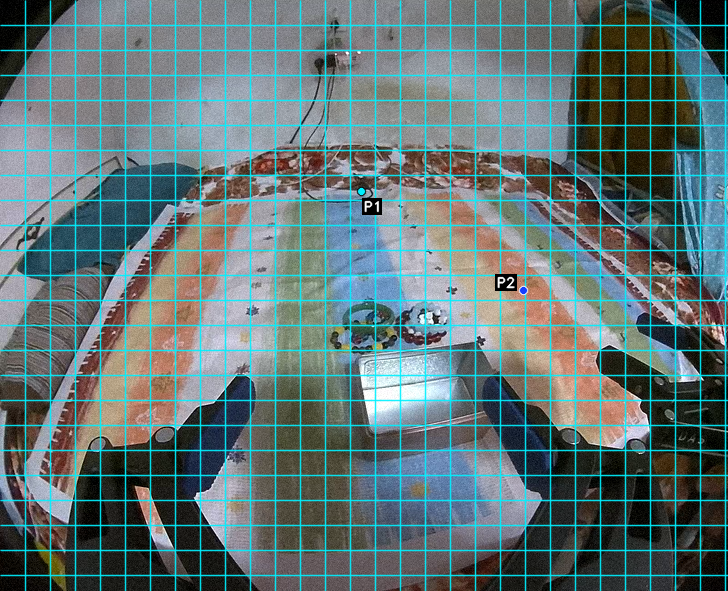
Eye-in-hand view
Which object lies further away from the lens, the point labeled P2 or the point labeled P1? The point labeled P1.
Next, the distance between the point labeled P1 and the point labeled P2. Around 543mm.
